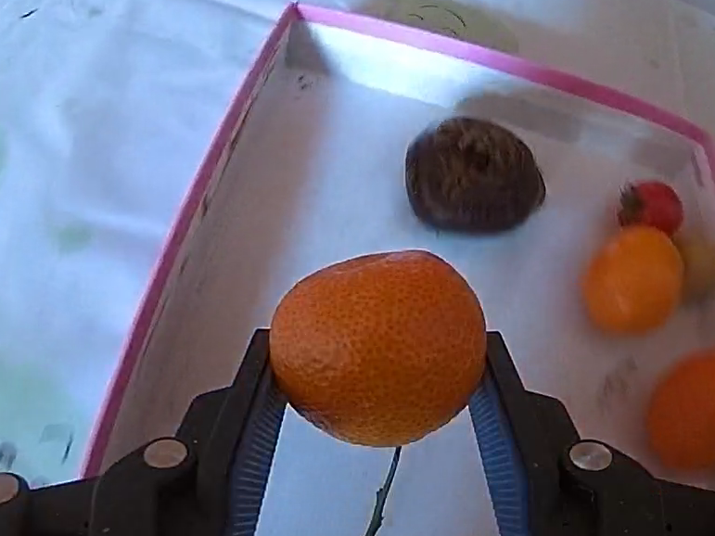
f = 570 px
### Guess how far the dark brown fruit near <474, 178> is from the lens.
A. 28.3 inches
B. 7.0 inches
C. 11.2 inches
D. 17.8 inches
B

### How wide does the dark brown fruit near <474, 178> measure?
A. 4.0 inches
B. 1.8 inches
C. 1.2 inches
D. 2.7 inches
B

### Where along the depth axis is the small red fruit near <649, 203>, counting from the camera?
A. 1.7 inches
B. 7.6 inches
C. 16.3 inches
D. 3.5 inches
B

